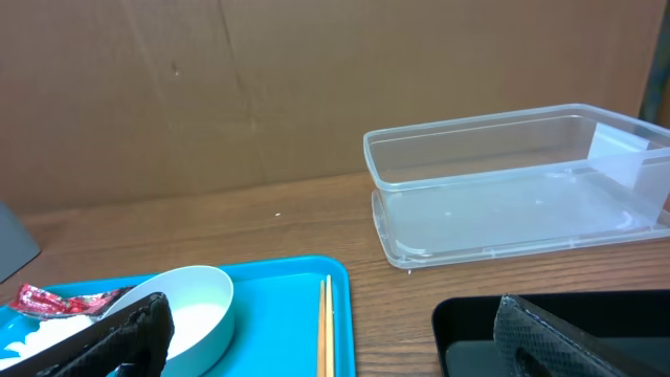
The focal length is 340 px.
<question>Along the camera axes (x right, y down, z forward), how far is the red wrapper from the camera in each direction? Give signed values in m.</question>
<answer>(-0.321, 0.128, 0.368)</answer>
